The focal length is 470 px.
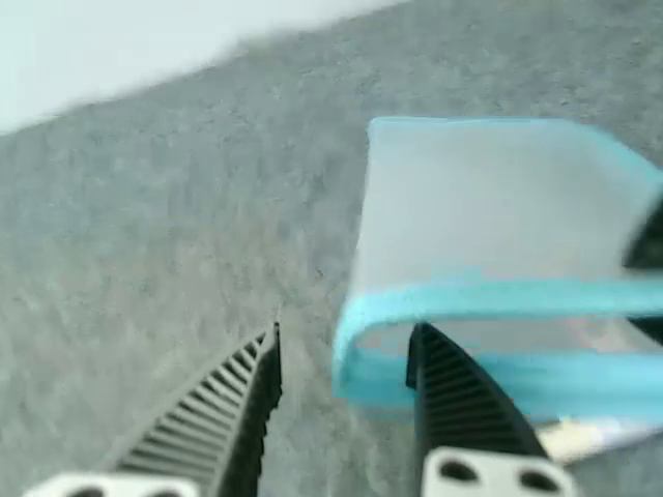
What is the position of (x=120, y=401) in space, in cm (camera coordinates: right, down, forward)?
(-9.8, 6.9, 21.8)

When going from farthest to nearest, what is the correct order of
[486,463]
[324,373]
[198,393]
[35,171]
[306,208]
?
[35,171], [306,208], [324,373], [198,393], [486,463]

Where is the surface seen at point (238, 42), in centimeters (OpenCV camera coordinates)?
(-6.9, -15.7, 35.1)

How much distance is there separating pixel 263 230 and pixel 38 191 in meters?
0.16

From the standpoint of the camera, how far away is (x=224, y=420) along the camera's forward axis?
89 mm

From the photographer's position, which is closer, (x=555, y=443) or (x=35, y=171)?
(x=555, y=443)

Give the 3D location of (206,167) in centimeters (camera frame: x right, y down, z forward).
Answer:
(-7.6, -5.2, 28.7)

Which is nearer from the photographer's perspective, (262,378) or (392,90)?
(262,378)

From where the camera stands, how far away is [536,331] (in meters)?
0.19

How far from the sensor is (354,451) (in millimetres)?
190

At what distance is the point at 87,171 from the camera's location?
304 millimetres

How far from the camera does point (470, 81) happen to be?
11.30 inches

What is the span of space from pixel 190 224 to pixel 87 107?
0.15 meters

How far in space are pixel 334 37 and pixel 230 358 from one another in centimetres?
28.9

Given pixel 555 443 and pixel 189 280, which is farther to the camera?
pixel 189 280

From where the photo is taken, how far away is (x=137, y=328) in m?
0.24

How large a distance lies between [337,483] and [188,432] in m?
0.12

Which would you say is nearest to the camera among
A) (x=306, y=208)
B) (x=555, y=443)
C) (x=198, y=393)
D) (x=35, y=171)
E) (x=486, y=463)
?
(x=486, y=463)

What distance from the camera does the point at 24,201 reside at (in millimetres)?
300

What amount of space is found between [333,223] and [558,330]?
0.388ft

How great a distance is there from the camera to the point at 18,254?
0.910 ft

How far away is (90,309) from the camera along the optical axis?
24.8 cm

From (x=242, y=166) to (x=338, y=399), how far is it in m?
0.15
